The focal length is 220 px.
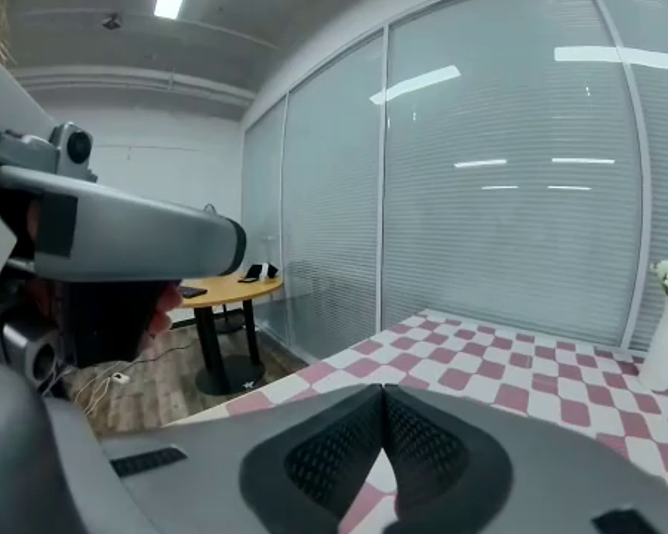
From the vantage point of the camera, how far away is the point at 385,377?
463mm

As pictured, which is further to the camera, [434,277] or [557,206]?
[434,277]

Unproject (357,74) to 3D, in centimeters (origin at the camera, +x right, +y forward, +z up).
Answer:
(8.2, 113.6, 117.4)

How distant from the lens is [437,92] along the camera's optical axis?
78.0 cm

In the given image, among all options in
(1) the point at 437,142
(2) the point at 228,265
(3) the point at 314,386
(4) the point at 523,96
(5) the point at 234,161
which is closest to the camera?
(2) the point at 228,265

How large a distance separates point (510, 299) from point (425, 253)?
1.329 ft

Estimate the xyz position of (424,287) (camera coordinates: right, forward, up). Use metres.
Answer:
(0.402, 0.939, -0.093)

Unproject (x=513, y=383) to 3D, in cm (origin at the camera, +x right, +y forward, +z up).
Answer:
(38.7, 35.5, -26.6)

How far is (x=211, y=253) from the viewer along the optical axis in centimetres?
8.3

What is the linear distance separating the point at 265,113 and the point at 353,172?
162.9cm

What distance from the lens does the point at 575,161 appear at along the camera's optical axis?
42.3cm

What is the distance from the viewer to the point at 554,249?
514 mm

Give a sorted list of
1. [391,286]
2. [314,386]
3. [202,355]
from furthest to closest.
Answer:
[202,355]
[391,286]
[314,386]

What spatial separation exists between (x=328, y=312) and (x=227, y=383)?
890mm

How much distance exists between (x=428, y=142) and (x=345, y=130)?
582 mm

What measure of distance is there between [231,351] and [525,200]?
8.073 ft

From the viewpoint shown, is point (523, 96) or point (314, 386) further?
point (523, 96)

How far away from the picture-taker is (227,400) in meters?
1.380

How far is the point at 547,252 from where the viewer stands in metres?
0.535

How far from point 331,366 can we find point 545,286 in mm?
752

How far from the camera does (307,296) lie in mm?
1719

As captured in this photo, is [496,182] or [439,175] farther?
[439,175]

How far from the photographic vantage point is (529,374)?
366 millimetres
